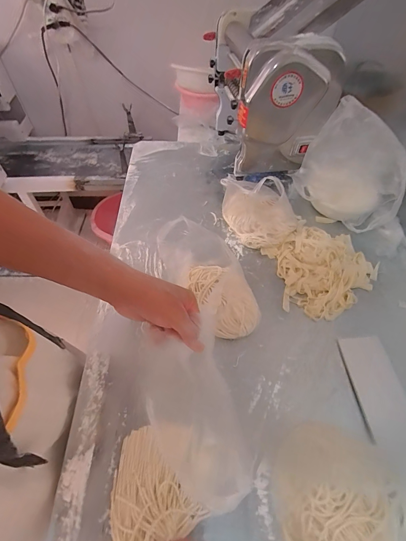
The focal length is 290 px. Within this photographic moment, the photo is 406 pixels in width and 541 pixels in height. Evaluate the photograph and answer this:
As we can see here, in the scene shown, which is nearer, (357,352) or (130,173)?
(357,352)

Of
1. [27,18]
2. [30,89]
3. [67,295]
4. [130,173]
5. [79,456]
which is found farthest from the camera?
[67,295]

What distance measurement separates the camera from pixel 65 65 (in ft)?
3.88

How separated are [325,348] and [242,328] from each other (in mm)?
182

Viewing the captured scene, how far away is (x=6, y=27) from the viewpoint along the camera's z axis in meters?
1.11

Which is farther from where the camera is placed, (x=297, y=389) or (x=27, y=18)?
(x=27, y=18)

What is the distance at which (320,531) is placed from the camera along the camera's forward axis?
41.2cm

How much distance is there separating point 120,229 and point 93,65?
33.06 inches

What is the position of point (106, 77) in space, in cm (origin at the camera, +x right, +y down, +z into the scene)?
(-40.0, -80.5, 117.6)

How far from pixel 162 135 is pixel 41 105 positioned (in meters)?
0.56

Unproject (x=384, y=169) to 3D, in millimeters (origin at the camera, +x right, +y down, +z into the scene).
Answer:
(462, -259, 708)

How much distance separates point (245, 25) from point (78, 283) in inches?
31.39

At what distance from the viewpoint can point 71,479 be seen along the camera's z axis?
48.5 cm

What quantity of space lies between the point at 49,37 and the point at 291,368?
1433 mm

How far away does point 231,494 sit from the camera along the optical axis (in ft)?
1.09

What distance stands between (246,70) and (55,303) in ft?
4.81

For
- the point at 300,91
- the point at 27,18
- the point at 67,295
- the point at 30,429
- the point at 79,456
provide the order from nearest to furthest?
the point at 30,429, the point at 79,456, the point at 300,91, the point at 27,18, the point at 67,295

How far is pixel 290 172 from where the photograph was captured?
36.48 inches

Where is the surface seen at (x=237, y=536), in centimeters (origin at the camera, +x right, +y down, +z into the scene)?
(5.1, 39.5, 44.4)

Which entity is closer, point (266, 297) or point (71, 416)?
point (71, 416)

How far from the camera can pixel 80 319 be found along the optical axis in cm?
164.5

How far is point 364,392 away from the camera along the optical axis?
60.9 centimetres

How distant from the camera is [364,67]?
1.10m
